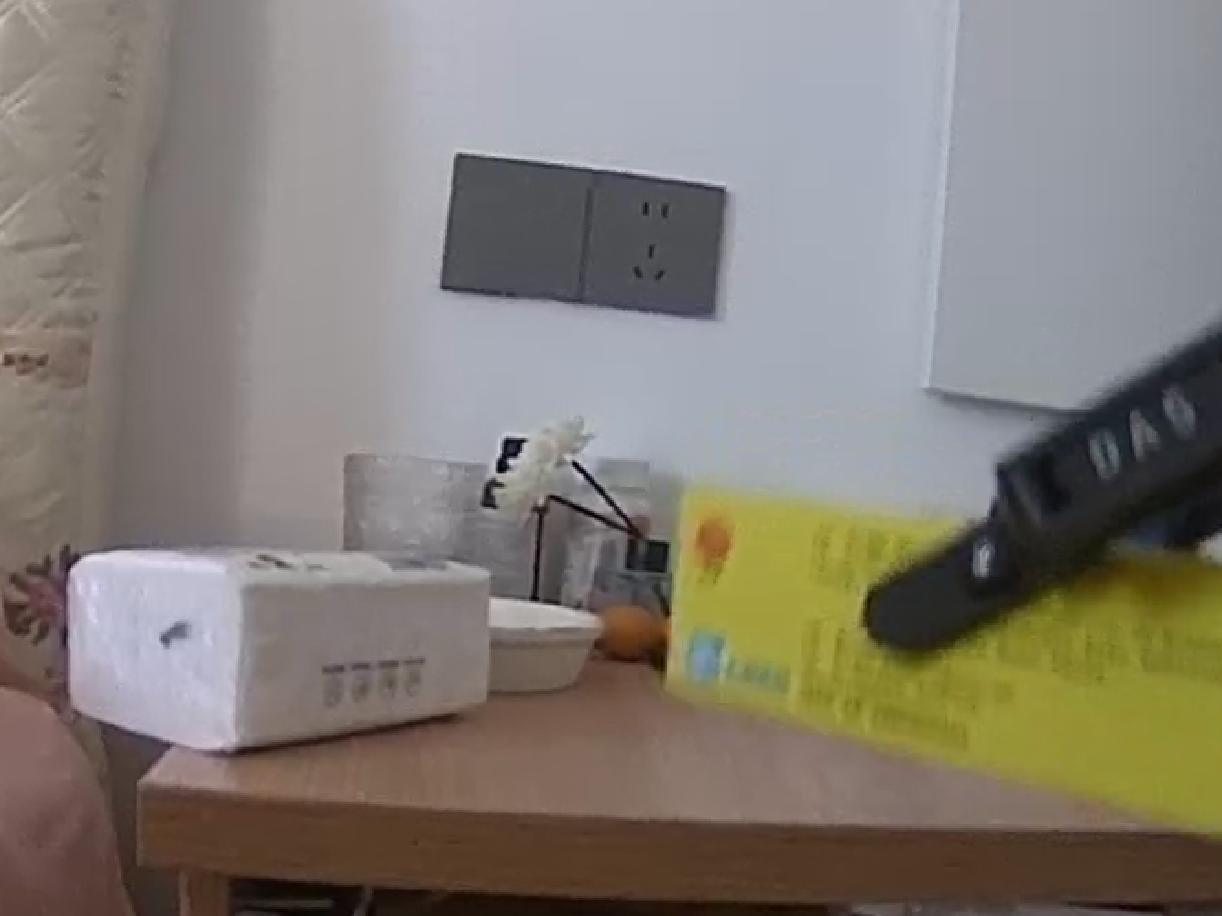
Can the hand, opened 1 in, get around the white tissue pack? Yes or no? No
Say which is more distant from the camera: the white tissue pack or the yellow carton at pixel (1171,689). white tissue pack
